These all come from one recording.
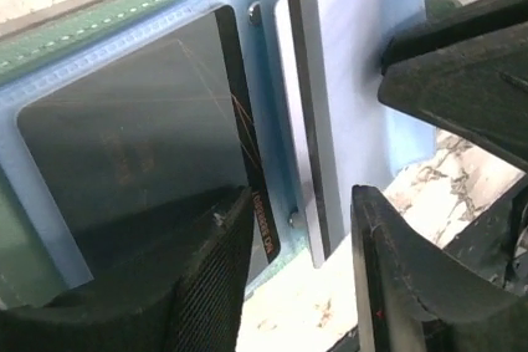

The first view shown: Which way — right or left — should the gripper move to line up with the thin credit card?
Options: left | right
left
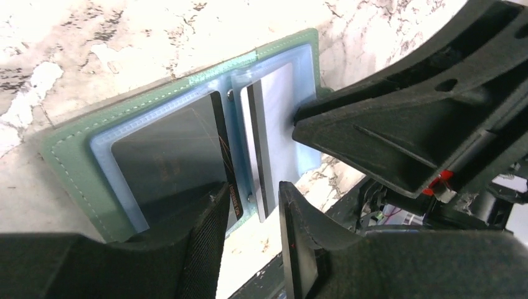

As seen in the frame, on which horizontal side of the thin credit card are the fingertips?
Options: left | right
right
